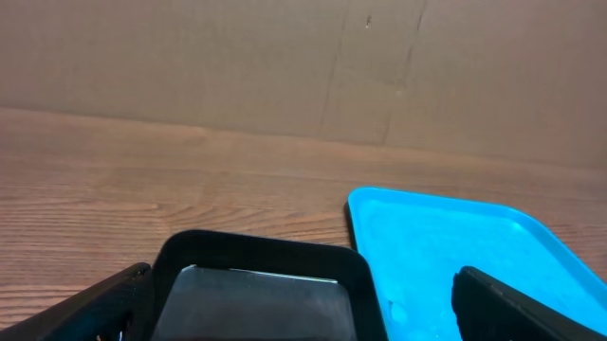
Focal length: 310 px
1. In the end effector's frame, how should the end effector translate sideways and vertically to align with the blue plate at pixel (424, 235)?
Right by 6.3 in and down by 7.2 in
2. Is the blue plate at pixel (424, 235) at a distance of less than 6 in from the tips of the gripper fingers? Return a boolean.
False
